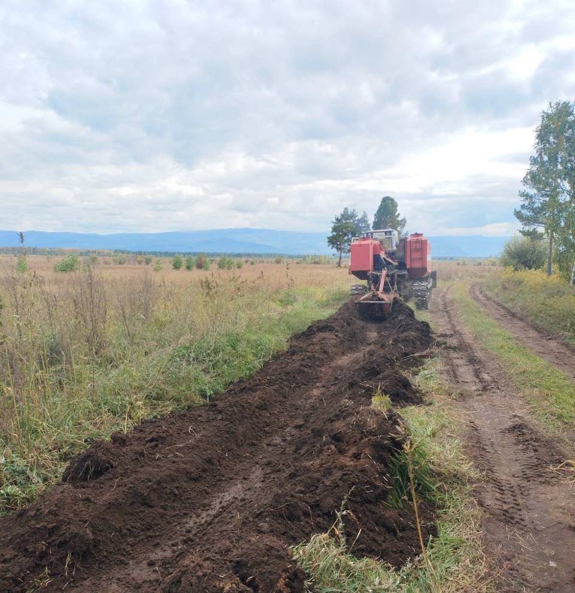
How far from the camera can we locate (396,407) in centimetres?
626

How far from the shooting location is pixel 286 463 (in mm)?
4887

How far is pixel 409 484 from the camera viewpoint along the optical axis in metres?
3.70

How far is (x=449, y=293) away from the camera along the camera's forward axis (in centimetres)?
2422

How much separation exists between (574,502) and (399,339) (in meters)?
6.34

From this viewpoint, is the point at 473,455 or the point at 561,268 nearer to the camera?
the point at 473,455

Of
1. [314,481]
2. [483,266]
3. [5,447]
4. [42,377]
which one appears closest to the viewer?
[314,481]

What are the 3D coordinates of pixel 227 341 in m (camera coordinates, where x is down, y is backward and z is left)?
(0.86, -8.63, 1.14)

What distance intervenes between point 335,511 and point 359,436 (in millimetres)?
1104

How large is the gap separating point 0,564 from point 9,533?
377 mm

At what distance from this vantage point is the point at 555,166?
67.1 feet

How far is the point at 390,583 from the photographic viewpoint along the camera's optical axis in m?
2.86

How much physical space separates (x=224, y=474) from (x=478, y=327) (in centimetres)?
1044

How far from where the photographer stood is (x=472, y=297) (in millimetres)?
21859

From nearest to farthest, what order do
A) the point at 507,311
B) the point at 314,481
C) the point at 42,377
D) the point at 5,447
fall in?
the point at 314,481, the point at 5,447, the point at 42,377, the point at 507,311

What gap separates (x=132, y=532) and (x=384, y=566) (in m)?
2.04

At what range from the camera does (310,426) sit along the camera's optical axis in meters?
5.91

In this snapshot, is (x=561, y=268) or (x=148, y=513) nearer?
(x=148, y=513)

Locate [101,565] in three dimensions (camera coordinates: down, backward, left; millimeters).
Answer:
(1995, -3338, 1381)

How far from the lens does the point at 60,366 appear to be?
579 cm

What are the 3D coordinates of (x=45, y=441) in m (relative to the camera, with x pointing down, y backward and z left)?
(1.55, -4.83, 2.60)

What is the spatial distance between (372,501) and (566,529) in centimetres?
150

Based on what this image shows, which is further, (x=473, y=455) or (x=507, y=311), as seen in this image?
(x=507, y=311)
